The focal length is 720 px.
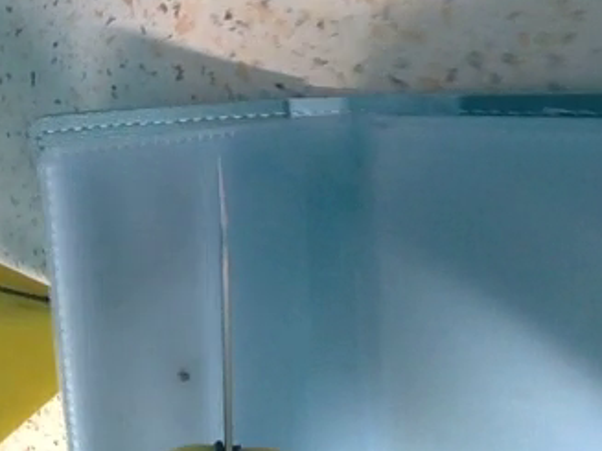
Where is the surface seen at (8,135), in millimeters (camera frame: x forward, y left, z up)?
(216, 91, 28)

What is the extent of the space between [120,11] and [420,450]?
12.4 cm

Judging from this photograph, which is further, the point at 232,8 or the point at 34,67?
the point at 34,67

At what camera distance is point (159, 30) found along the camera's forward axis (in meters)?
0.172

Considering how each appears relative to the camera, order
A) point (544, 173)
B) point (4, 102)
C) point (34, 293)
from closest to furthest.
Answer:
point (544, 173), point (34, 293), point (4, 102)

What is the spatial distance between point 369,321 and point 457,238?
0.026 meters

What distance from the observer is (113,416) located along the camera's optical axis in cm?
14.9

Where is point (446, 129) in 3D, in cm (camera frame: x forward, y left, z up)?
(13.3, -2.6, 1.7)

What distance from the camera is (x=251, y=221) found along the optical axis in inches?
5.69

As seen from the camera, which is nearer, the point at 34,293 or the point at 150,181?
the point at 150,181

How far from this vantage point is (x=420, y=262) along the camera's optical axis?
0.458 ft

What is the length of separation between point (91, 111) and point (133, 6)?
0.032 meters

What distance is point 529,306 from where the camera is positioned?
0.129 metres

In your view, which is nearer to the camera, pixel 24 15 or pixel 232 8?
pixel 232 8

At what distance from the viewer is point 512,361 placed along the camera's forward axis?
13.2cm

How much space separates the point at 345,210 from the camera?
0.146 meters

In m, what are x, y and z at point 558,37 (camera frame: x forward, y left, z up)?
(0.123, -0.042, 0.031)

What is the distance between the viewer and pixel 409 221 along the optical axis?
139 mm

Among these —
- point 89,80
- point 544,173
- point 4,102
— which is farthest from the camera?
point 4,102

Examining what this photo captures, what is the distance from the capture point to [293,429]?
0.151 m

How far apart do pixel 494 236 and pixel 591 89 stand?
2.9 cm
